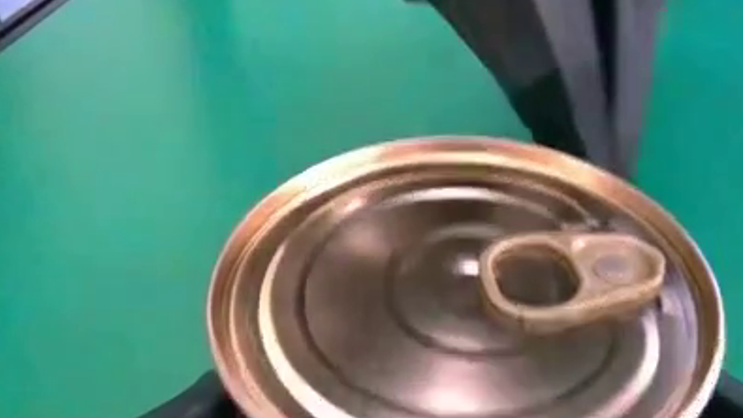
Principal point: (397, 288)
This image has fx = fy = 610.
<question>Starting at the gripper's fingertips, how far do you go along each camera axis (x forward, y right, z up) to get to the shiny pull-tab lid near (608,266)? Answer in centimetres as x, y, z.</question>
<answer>[-1.1, 2.3, 2.2]</answer>
